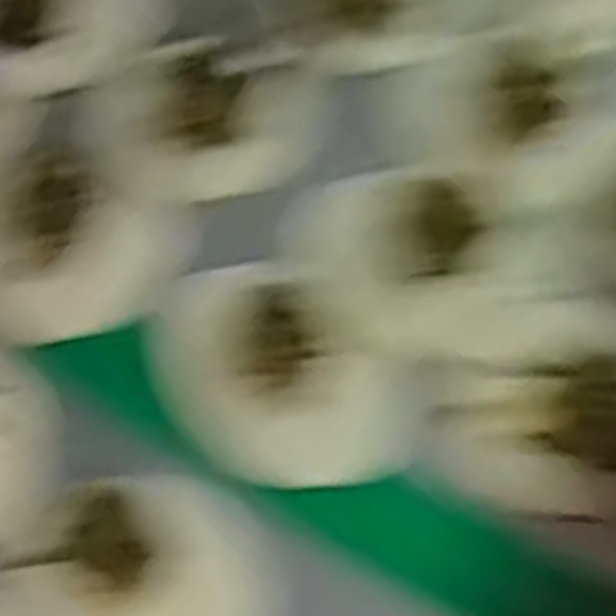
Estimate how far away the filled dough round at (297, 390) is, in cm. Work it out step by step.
Edges: (152, 376), (406, 376)
True span ≈ 10.1 cm
Span in the image = 406 - 152 = 254 px
Focal length ≈ 1160 px
Depth = focal length · true span / span in the image = 1160 · 10.1 / 254 = 46.1 cm
